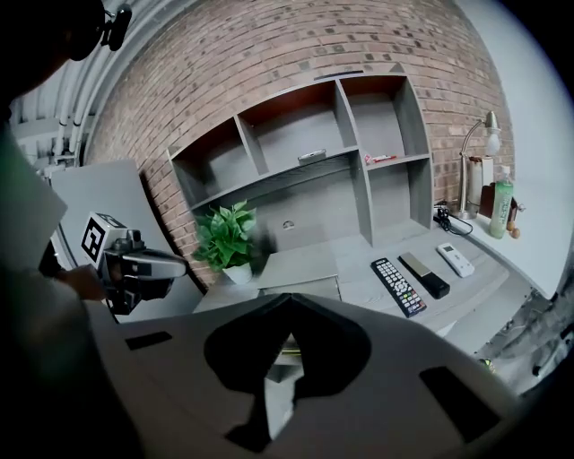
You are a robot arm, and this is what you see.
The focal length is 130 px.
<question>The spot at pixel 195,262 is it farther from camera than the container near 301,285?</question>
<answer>yes</answer>
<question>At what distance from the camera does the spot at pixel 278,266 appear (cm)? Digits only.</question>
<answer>45.1</answer>
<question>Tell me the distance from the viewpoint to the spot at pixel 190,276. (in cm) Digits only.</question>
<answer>79.9</answer>
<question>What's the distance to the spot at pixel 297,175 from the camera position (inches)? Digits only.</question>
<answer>18.9</answer>
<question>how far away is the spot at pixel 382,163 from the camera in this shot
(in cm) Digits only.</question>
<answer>33.0</answer>
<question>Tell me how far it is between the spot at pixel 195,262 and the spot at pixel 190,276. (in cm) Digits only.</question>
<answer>13.4</answer>
